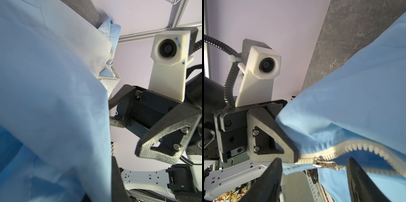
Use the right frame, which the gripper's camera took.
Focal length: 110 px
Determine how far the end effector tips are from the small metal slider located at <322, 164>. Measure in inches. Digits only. 0.6
